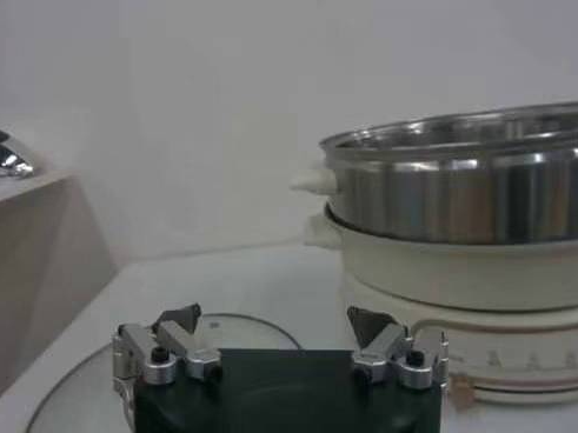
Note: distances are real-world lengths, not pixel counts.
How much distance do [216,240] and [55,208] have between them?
337 mm

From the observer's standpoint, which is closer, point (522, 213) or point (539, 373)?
point (522, 213)

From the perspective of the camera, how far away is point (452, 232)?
0.938ft

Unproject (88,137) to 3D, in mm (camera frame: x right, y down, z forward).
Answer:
(-390, -154, 725)

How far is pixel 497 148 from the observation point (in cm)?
25.8

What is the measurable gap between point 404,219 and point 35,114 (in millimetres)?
736

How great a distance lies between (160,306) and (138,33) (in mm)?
487

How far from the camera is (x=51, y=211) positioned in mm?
760

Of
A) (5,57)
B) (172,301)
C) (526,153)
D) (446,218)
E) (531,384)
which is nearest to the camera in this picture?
(526,153)

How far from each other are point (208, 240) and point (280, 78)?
1.126 ft

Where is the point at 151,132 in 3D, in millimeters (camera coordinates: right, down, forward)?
(-265, -161, 725)

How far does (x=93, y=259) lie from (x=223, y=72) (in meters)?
0.469

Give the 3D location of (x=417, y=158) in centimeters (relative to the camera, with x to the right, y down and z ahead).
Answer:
(9.1, -4.2, 28.4)

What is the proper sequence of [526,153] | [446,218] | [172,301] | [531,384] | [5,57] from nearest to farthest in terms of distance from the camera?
[526,153] → [446,218] → [531,384] → [172,301] → [5,57]

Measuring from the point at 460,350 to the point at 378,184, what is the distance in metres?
0.150

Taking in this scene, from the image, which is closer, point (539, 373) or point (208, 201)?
point (539, 373)

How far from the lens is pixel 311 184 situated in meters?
0.371

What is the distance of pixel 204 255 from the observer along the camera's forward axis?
2.499ft

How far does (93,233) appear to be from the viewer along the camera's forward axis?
775 millimetres

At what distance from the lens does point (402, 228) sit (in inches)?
12.09

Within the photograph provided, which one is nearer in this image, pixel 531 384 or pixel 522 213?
pixel 522 213

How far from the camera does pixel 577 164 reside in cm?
24.9

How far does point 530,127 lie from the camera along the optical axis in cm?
46.0
